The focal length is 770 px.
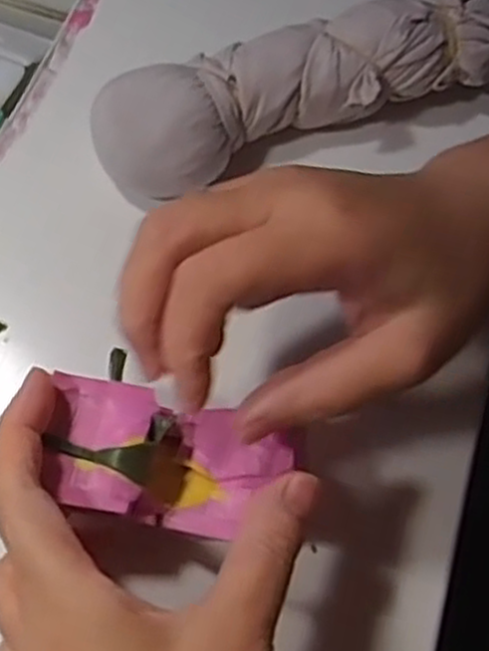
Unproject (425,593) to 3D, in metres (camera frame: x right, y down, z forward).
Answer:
(0.070, 0.103, 0.328)

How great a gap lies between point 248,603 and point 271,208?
11.8 centimetres

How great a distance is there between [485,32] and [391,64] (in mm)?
49

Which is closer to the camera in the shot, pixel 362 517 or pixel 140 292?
pixel 140 292

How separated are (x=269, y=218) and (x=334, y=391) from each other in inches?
2.25

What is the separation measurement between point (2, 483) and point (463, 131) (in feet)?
0.96

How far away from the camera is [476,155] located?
292 mm

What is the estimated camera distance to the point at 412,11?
1.168 feet

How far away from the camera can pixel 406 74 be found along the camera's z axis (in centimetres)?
36.4

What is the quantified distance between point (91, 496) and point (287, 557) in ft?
0.24

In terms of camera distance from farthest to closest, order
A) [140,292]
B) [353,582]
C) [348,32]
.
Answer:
[348,32], [353,582], [140,292]

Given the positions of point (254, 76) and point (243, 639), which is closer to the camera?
point (243, 639)

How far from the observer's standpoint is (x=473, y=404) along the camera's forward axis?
13.58 inches

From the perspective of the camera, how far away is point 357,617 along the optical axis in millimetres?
319

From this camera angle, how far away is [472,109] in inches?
16.07

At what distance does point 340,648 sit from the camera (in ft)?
1.03

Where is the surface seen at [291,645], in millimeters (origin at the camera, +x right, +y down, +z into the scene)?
(16, 118, 312)

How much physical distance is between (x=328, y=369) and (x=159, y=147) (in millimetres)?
146

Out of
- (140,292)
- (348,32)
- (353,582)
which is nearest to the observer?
(140,292)

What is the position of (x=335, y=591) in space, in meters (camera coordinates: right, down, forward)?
(0.034, 0.102, 0.321)

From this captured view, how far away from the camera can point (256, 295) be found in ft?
0.73

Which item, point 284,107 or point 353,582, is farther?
point 284,107

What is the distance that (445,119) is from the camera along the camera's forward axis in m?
0.41
